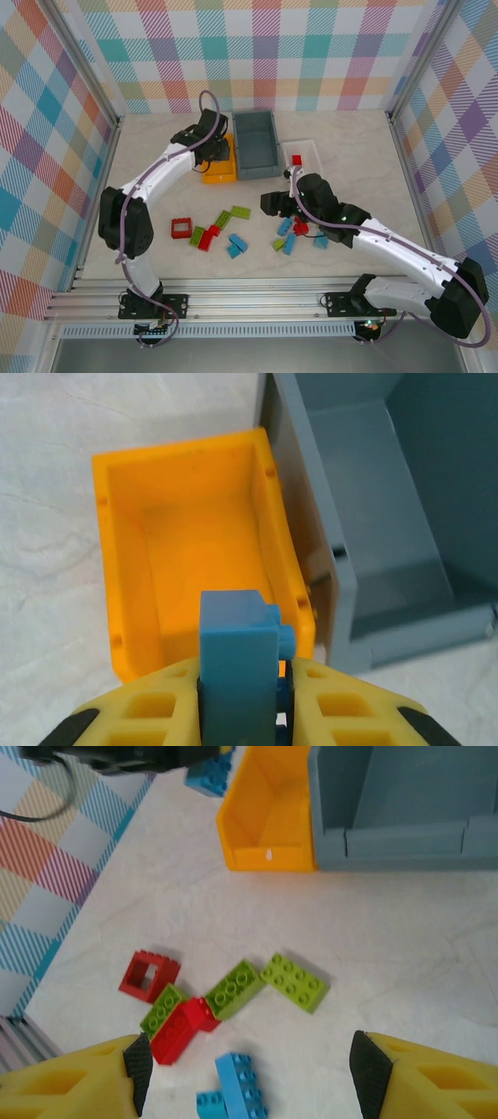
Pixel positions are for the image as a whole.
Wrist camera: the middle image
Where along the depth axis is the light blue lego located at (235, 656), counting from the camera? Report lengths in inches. 2.8
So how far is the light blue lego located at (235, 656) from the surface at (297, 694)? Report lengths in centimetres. 1.6
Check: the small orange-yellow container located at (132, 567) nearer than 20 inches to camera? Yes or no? Yes
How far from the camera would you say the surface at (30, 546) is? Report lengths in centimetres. 26.5
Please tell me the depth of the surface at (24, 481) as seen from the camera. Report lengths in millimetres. 277
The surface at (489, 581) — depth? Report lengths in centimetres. 22.6
